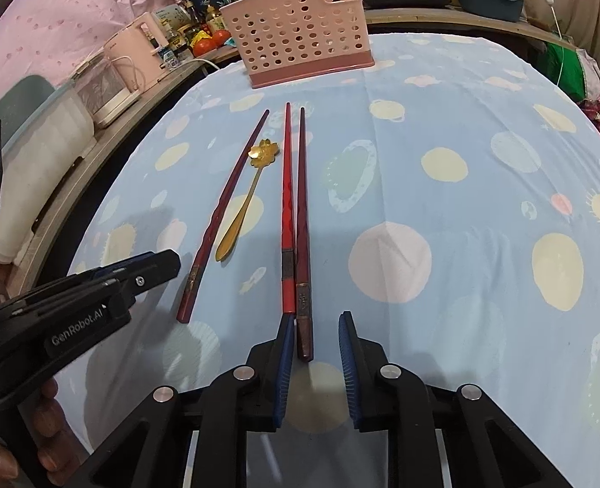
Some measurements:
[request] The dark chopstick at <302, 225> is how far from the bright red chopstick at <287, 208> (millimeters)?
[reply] 19 mm.
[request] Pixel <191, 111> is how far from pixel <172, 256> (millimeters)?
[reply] 331 mm.
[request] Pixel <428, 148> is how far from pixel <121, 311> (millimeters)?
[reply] 215 mm.
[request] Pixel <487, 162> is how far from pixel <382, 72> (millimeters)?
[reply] 198 mm.
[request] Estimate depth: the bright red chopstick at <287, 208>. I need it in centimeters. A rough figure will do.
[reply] 18 cm.
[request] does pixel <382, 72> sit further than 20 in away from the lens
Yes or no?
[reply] No.
